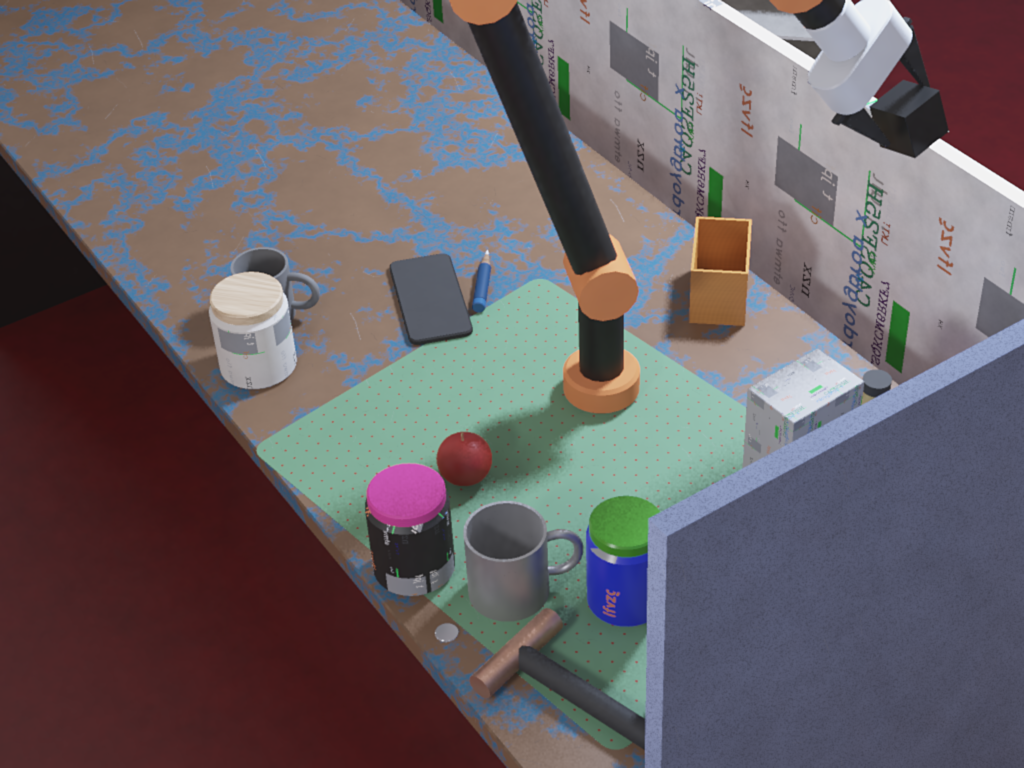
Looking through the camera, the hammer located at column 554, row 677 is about 1.70 m away.
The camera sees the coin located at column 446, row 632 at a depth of 1.78 m.
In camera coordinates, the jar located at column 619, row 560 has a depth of 1.71 m.
